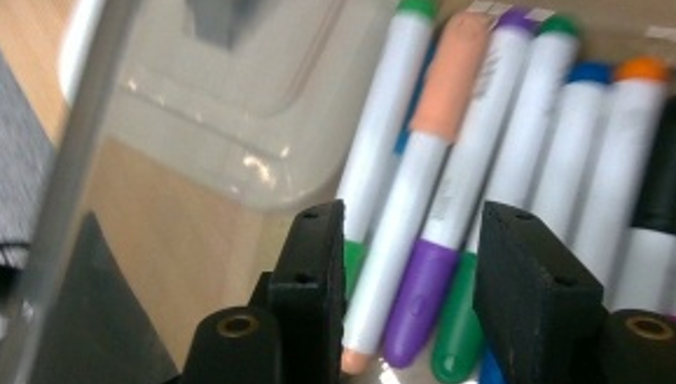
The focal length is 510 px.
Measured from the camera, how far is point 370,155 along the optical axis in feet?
0.593

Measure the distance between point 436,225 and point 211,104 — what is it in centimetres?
12.0

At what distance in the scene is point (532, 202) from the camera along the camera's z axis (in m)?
0.173

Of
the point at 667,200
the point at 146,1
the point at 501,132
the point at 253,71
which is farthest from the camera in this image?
the point at 146,1

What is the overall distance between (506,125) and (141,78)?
17.4 centimetres

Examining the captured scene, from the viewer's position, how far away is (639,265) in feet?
0.511

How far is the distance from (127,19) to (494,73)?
0.606 ft

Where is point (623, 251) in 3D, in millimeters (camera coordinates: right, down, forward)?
(92, 19, 159)

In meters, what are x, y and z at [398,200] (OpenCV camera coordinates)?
(0.022, 0.003, 0.181)

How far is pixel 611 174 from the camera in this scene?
6.41 inches

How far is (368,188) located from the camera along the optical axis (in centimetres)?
18.1

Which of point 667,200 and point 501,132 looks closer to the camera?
point 667,200

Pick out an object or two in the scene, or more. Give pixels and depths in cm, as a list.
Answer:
- markers (520, 162): 17.4 cm

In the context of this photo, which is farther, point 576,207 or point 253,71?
point 253,71

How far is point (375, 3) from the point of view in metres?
0.214

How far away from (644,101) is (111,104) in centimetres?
23.4

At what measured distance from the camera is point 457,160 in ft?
0.591

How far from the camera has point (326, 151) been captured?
0.697 feet
